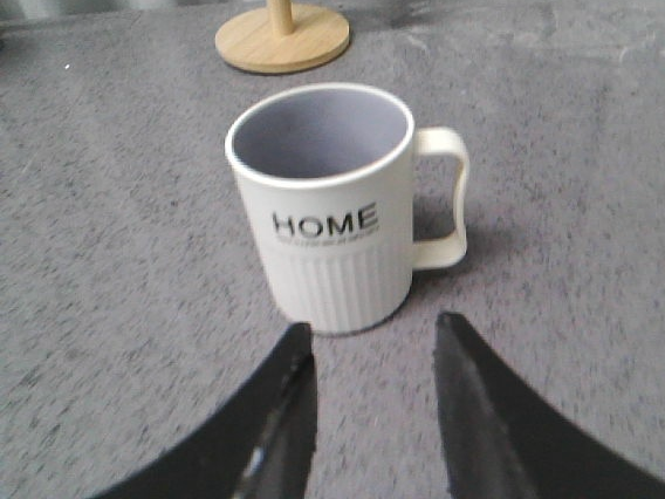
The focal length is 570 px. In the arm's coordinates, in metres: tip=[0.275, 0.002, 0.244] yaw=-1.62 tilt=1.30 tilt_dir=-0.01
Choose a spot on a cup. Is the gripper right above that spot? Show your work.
Cup: at (329, 206)
Spot straight below the gripper: below the image
Gap right in the image ≈ -0.023 m
Gap up in the image ≈ 0.100 m
Image right, in the arm's axes = (cos(yaw), sin(yaw)) = (cos(-1.62), sin(-1.62)) = (-0.049, -0.999)
Image up, in the arm's axes = (-sin(yaw), cos(yaw)) = (0.999, -0.049)
Move = gap right × image right + gap up × image up = -0.023 × (-0.049, -0.999) + 0.100 × (0.999, -0.049) = (0.101, 0.018) m
Target = tip + move = (0.275, 0.002) + (0.101, 0.018) = (0.376, 0.020) m
Distance to move = √(0.101² + 0.018²) = 0.103 m
Lined up (within 0.02 m)? 0.103 ≥ 0.02, so no
